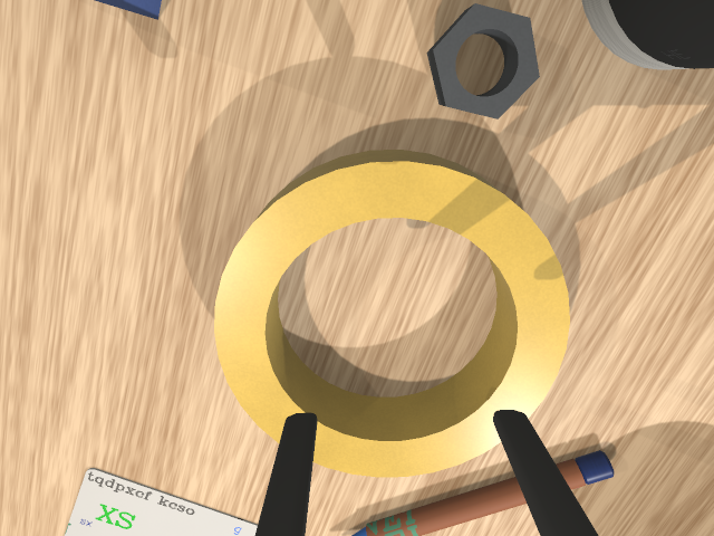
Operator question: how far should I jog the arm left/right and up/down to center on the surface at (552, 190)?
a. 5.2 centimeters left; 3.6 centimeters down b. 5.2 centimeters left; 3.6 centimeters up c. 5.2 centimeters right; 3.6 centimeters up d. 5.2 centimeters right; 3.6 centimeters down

c

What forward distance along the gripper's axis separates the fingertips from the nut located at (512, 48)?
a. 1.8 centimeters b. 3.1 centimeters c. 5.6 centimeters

c

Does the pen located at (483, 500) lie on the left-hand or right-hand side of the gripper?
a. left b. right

b

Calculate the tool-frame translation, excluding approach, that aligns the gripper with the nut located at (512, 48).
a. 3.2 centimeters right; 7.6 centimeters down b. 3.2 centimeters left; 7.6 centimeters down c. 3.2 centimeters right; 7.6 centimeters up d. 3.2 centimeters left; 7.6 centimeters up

c

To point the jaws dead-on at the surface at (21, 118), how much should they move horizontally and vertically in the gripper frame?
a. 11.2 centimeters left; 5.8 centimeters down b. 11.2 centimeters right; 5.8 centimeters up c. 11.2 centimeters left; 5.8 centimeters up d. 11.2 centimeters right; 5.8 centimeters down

c

